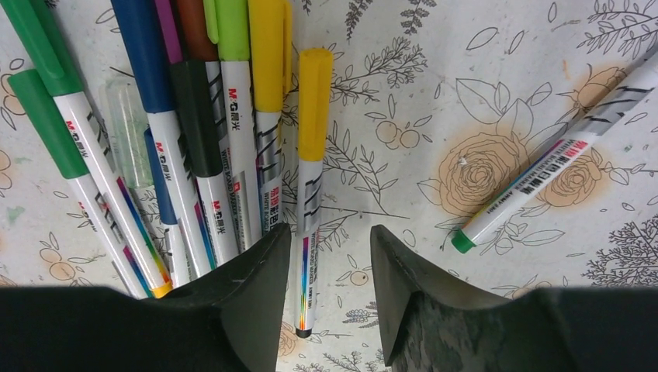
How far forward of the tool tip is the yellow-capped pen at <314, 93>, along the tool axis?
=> approximately 2.4 cm
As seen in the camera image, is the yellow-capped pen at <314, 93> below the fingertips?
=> no
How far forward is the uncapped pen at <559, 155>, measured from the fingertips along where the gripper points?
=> approximately 1.8 cm
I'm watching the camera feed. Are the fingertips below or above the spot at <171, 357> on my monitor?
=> above
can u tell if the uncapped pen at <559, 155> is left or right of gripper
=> right
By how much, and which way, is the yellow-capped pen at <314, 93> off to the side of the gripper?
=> left: 0.6 cm
